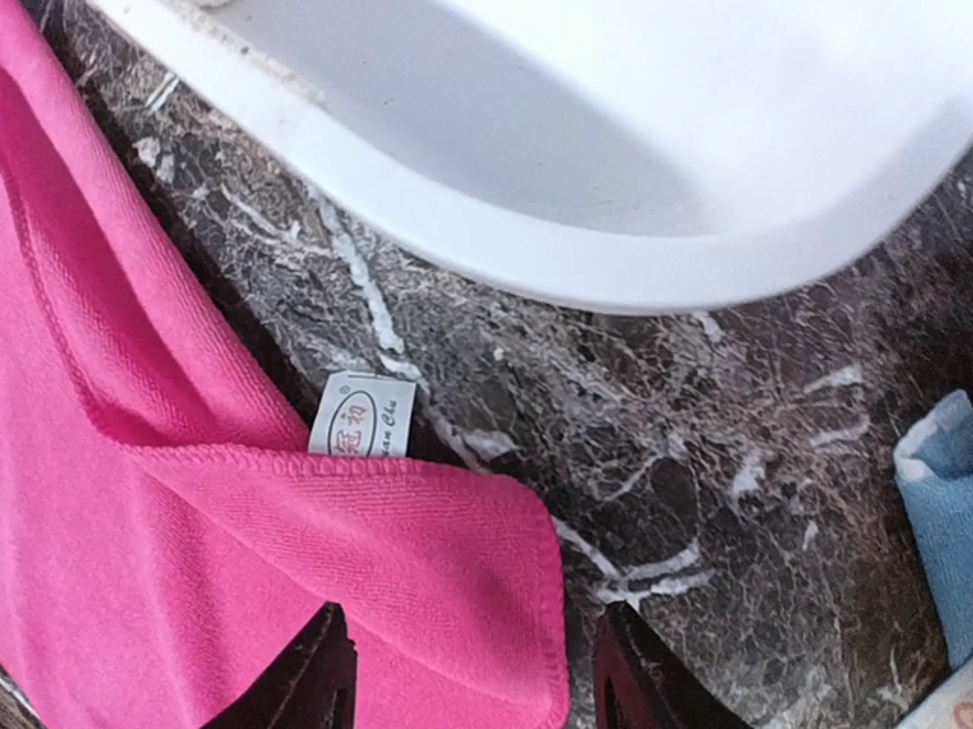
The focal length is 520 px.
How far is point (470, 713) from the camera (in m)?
0.135
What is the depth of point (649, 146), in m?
0.133
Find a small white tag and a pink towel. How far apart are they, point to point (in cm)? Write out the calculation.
Small white tag: pixel (362, 418), depth ≈ 13.2 cm
Pink towel: pixel (177, 538), depth ≈ 14.1 cm
Difference in the image plane ≈ 7.7 cm
Depth difference = 14.1 - 13.2 = 0.9 cm
Straight-line distance = sqrt(difference in the image plane^2 + depth difference^2) = sqrt(7.7^2 + 0.9^2) = 7.8 cm
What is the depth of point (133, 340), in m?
0.134
